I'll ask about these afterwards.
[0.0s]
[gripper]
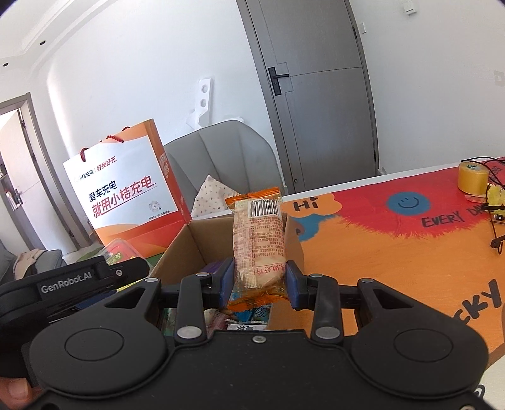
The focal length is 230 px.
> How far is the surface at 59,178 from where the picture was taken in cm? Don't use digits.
one hundred ninety-six centimetres
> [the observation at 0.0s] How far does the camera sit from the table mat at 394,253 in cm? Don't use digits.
thirty-one centimetres
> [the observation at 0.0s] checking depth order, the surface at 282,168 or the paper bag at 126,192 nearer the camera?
the paper bag at 126,192
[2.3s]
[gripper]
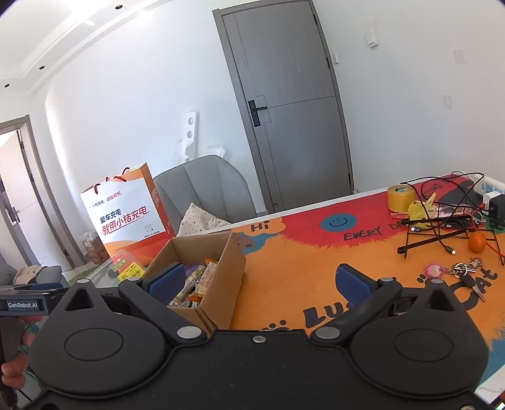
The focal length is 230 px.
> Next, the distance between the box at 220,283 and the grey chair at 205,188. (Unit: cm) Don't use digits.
eighty-two centimetres
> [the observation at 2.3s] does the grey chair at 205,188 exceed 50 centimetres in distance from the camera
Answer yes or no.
yes
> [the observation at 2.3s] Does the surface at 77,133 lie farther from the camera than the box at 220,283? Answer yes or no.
yes
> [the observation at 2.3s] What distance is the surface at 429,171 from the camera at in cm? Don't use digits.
eighty-eight centimetres
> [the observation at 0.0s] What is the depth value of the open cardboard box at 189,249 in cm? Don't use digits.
thirty-three centimetres
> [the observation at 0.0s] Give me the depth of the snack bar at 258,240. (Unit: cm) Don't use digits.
fifteen centimetres
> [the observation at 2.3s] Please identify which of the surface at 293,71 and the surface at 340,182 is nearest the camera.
the surface at 293,71
